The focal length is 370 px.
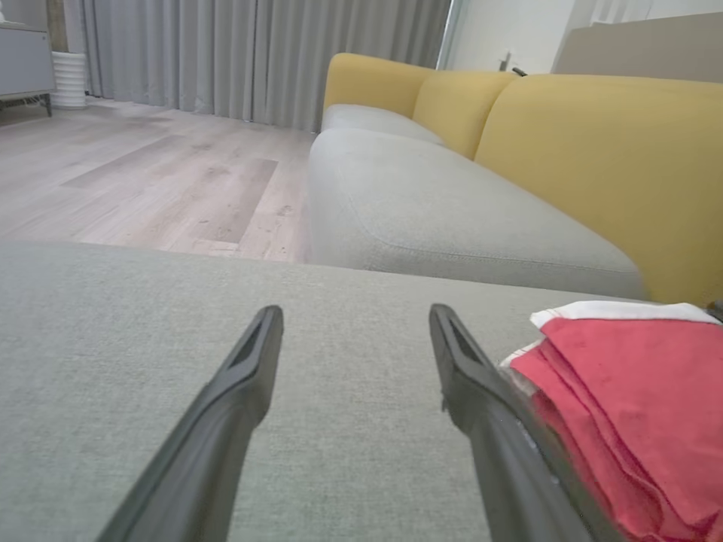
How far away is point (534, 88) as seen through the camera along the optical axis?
1252 mm

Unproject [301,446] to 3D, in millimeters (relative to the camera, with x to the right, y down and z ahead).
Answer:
(-29, 85, 174)

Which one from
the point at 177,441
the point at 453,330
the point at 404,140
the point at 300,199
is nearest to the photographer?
the point at 177,441

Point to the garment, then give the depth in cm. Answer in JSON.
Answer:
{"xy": [663, 406], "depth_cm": 18.2}

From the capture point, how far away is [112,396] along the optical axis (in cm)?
18.0

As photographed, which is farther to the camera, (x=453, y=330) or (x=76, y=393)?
(x=76, y=393)

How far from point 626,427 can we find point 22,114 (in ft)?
10.178

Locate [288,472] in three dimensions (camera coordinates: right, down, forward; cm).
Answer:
(-3.3, 9.0, 16.0)

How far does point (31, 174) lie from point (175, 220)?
0.692 metres

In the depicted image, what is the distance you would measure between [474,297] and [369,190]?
0.418 metres

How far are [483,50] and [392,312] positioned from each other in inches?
103.37

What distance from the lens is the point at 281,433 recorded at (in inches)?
7.00

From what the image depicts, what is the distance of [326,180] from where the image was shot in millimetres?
924

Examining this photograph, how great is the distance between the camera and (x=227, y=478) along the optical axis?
64mm

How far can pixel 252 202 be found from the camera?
1.532m

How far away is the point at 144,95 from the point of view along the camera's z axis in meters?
3.126

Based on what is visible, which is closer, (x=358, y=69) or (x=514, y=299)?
(x=514, y=299)

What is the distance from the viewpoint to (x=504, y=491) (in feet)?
0.203
